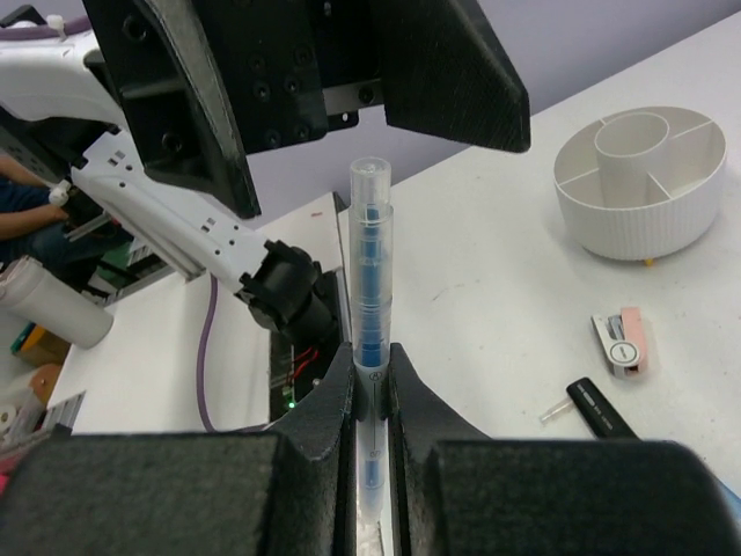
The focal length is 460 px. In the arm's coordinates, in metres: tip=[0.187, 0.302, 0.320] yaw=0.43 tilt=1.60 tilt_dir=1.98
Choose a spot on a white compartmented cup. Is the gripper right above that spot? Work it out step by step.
White compartmented cup: at (639, 176)
Spot straight below the gripper: (547, 543)
Gap right in the picture ≈ 0.166 m
Gap up in the picture ≈ 0.265 m
Picture right, in the arm's axes = (cos(yaw), sin(yaw)) = (cos(0.43), sin(0.43)) = (0.909, 0.417)
Picture up, in the arm's axes = (-sin(yaw), cos(yaw)) = (-0.417, 0.909)
Move = gap right × picture right + gap up × picture up = 0.166 × (0.909, 0.417) + 0.265 × (-0.417, 0.909) = (0.040, 0.310) m
Target = tip + move = (0.187, 0.302) + (0.040, 0.310) = (0.227, 0.612) m
Distance to move = √(0.040² + 0.310²) = 0.313 m
Lined up (within 0.02 m)? 0.313 ≥ 0.02, so no
